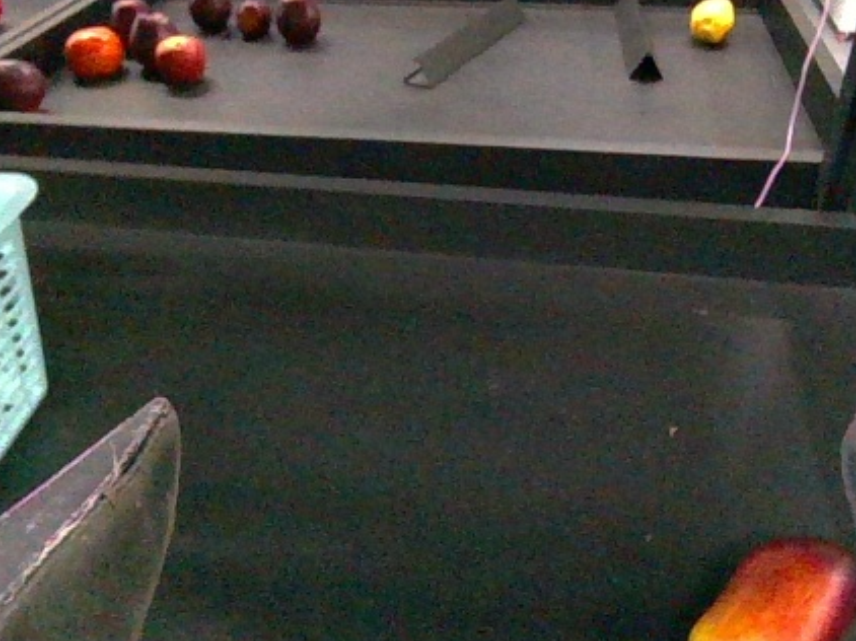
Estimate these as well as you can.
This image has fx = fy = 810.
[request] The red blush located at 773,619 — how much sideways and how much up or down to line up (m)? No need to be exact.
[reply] 0.17 metres right, then 0.33 metres down
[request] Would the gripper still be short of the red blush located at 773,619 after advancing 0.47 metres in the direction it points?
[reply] no
